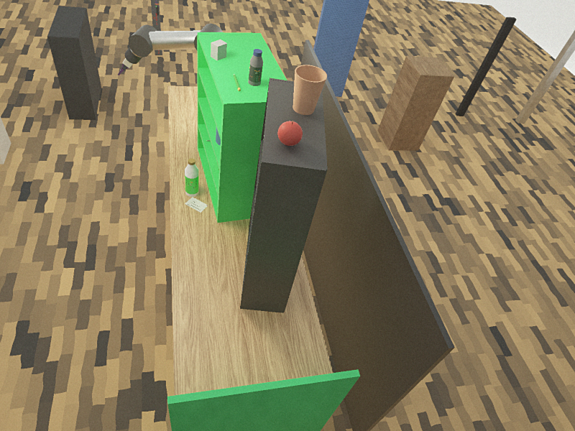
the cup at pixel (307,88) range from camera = 1.12 m.
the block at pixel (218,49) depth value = 1.52 m.
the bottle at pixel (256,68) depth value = 1.42 m.
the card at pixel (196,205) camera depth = 1.86 m.
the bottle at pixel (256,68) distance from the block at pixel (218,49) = 0.20 m.
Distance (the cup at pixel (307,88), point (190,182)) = 0.86 m.
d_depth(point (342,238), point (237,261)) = 0.29 m.
